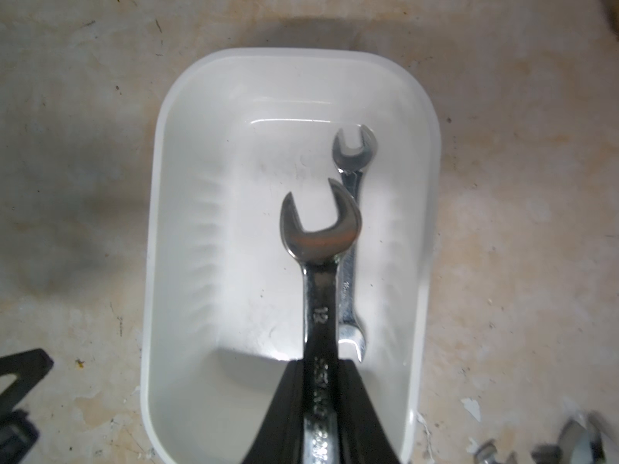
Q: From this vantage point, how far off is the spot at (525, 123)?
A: Close to 7.7 inches.
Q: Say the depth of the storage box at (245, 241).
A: It's 8.5 inches away.
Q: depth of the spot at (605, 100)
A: Its depth is about 7.5 inches.
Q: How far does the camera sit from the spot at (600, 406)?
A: Looks like 7.9 inches.
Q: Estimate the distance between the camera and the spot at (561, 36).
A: Looks like 7.5 inches.
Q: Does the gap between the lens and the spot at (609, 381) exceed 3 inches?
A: Yep
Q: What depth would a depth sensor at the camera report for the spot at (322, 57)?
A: Maybe 5.6 inches.
